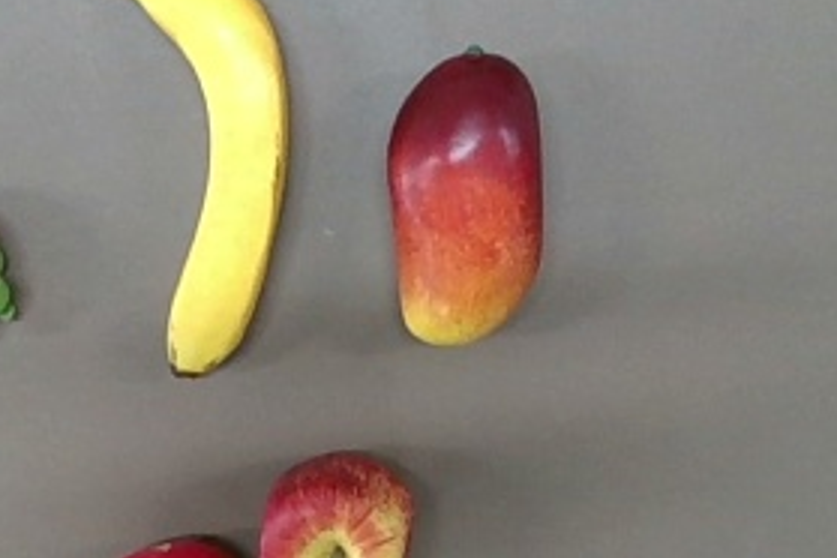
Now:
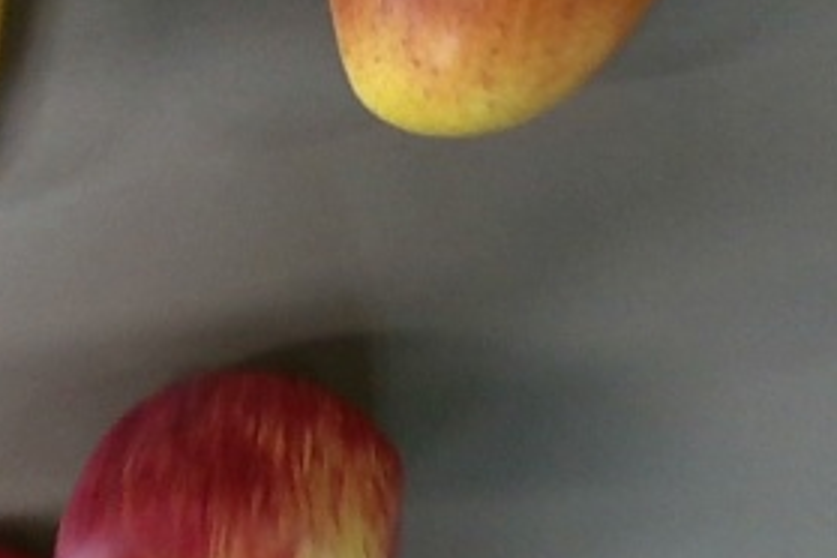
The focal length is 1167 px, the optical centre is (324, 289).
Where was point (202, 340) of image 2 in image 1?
[323, 444]
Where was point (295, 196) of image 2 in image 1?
[374, 376]
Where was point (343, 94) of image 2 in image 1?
[400, 331]
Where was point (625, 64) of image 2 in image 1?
[520, 327]
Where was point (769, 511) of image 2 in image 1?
[594, 555]
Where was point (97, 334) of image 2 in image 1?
[274, 438]
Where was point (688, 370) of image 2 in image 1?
[551, 474]
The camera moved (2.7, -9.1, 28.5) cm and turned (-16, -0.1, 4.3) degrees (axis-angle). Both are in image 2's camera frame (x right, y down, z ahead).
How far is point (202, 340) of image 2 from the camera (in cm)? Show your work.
In image 1: (323, 444)
Lens distortion: small
Corrected for the turn = (323, 444) rotated by (16, 0.1, -4.3) degrees = (324, 116)
Disparity in y = 116 - 340 = -224 px
Pixels from centre = 116 - 289 = -173 px
Depth = (focal length * move down - pixels from centre * move ahead) / disparity = (1167 * (-9.1) - (-173) * 28.5) / (-224) = (-10619.7 - (-4930.5)) / (-224) = -5689.2 / (-224) = 25.4 cm
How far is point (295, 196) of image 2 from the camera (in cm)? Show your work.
In image 1: (374, 376)
Lens distortion: small
Corrected for the turn = (374, 376) rotated by (16, 0.1, -4.3) degrees = (371, 43)
Disparity in y = 43 - 196 = -153 px
Pixels from centre = 43 - 289 = -246 px
Depth = (focal length * move down - pixels from centre * move ahead) / disparity = (1167 * (-9.1) - (-246) * 28.5) / (-153) = (-10619.7 - (-7011)) / (-153) = -3608.7 / (-153) = 23.6 cm
